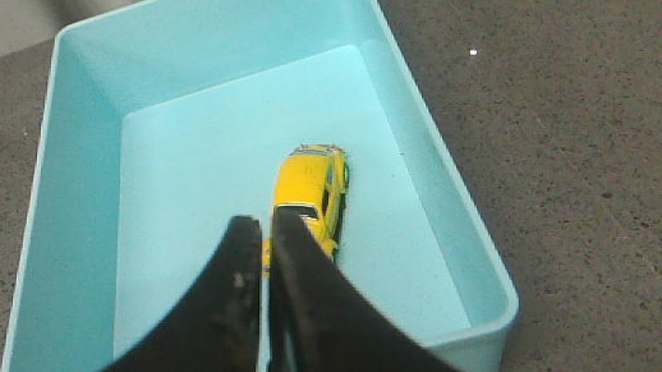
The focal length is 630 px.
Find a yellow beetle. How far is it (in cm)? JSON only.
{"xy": [312, 180], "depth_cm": 41.4}
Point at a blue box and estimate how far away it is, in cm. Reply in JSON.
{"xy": [184, 92], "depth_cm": 55.9}
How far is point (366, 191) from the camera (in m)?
0.444
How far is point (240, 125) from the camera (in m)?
0.521
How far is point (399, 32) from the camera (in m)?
0.557
